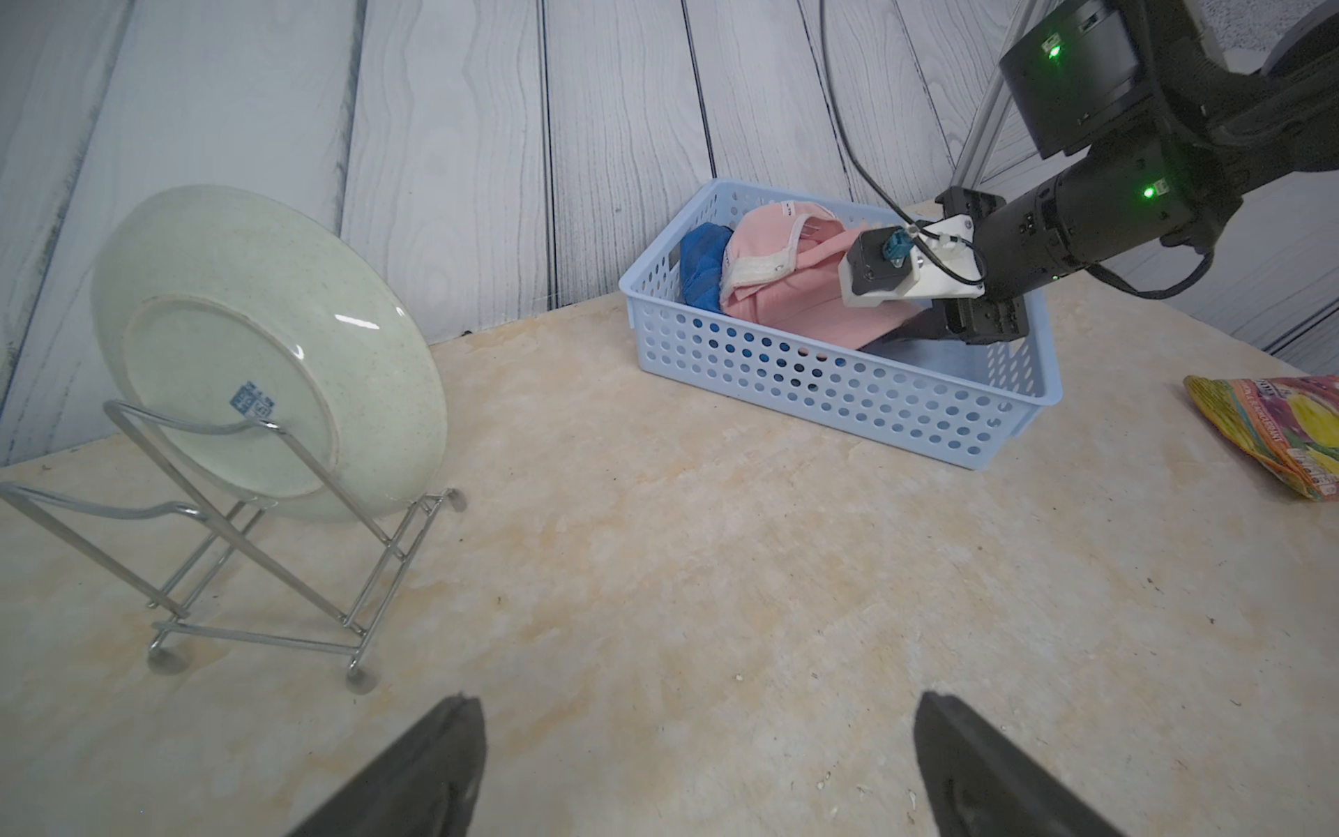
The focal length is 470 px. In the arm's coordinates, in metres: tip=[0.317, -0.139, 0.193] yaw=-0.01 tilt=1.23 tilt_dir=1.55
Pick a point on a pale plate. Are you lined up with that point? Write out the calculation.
Pale plate: pixel (244, 318)
Going straight down, the gripper lands at: (673, 831)
Error right in the image ≈ -0.178 m
Error up in the image ≈ 0.135 m
Image right, in the arm's axes = (cos(yaw), sin(yaw)) = (cos(-0.01), sin(-0.01)) = (1.000, -0.010)
Image up, in the arm's axes = (-sin(yaw), cos(yaw)) = (0.010, 1.000)
Move = error right × image right + error up × image up = -0.178 × (1.000, -0.010) + 0.135 × (0.010, 1.000) = (-0.177, 0.137) m
Target = tip + move = (0.317, -0.139) + (-0.177, 0.137) = (0.140, -0.002) m
Distance to move = √((-0.177)² + 0.137²) = 0.224 m
Lined up (within 0.02 m)? 0.224 ≥ 0.02, so no
